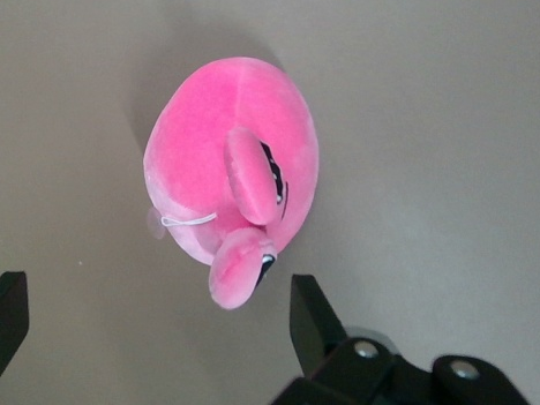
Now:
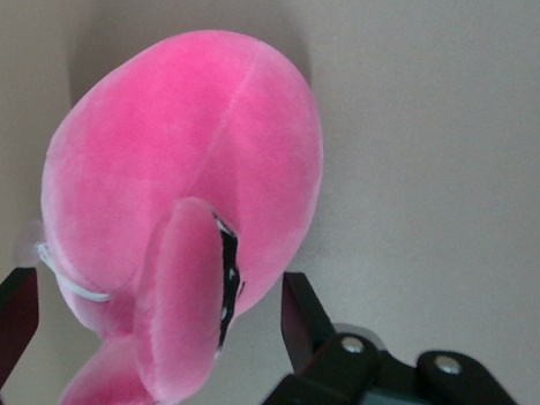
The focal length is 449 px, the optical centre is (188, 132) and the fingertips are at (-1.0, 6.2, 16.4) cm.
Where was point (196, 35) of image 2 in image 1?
[205, 66]
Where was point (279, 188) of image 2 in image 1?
[284, 123]
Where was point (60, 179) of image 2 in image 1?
[161, 169]
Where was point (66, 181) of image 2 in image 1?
[165, 167]
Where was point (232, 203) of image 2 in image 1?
[260, 136]
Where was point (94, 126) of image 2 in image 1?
[169, 132]
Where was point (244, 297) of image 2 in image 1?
[288, 204]
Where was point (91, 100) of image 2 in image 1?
[161, 122]
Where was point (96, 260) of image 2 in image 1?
[200, 196]
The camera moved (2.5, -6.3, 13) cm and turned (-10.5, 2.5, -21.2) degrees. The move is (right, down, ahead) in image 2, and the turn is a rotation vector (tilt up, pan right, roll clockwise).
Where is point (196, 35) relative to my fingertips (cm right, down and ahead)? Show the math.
Same point in image 1: (205, 66)
Lens distortion: small
Corrected for the turn = (205, 66) rotated by (10.5, -2.5, 21.2) degrees = (225, -12)
Shift in y = -12 - 35 = -47 px
Pixels from centre = -12 - 132 = -144 px
Depth = (focal length * move down - pixels from centre * move ahead) / shift = (449 * (-6.3) - (-144) * 13) / (-47) = (-2828.7 - (-1872)) / (-47) = -956.7 / (-47) = 20.4 cm
Right of the camera = (x - centre x) * depth / focal length = (196 - 188) * 20.4 / 449 = 0.4 cm
Down from the camera = (y - centre y) * depth / focal length = (35 - 132) * 20.4 / 449 = -4.4 cm
Offset = (right, down, depth) - fingertips = (0.4, -4.4, 20.4) - (-1.0, 6.2, 16.4) = (1.4, -10.6, 4.0) cm
Between the fingers? no
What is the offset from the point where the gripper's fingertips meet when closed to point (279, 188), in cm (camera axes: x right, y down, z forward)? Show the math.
Same point in image 1: (284, 123)
Lens distortion: small
Corrected for the turn = (284, 123) rotated by (10.5, -2.5, 21.2) degrees = (277, 74)
Shift in y = 74 - 188 = -114 px
Pixels from centre = 74 - 132 = -58 px
Depth = (focal length * move down - pixels from centre * move ahead) / shift = (449 * (-6.3) - (-58) * 13) / (-114) = (-2828.7 - (-754)) / (-114) = -2074.7 / (-114) = 18.2 cm
Right of the camera = (x - centre x) * depth / focal length = (279 - 188) * 18.2 / 449 = 3.7 cm
Down from the camera = (y - centre y) * depth / focal length = (188 - 132) * 18.2 / 449 = 2.3 cm
Offset = (right, down, depth) - fingertips = (3.7, 2.3, 18.2) - (-1.0, 6.2, 16.4) = (4.7, -3.9, 1.8) cm
Between the fingers? no
